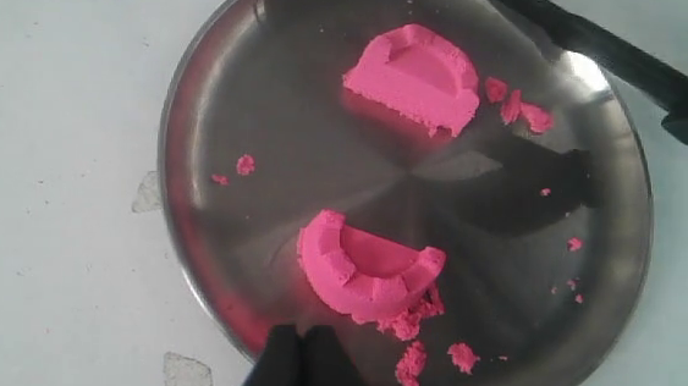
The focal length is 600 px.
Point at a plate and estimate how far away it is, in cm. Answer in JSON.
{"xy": [257, 89], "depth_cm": 32.2}
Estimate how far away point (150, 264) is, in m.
0.29
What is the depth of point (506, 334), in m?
0.31
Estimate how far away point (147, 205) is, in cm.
29.5
